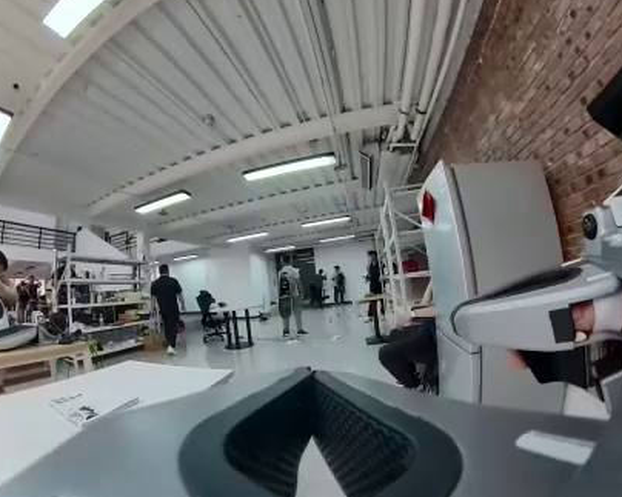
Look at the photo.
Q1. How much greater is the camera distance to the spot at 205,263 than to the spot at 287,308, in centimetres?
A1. 66 centimeters.

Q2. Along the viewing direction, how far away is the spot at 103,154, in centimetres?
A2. 216 centimeters.

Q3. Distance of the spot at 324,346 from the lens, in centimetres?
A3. 348 centimeters.

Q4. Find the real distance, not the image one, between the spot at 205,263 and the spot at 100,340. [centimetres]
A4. 259 centimeters.

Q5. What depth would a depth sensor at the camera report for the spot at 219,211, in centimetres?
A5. 447 centimeters.

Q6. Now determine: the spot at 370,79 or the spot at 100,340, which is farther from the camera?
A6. The spot at 100,340.

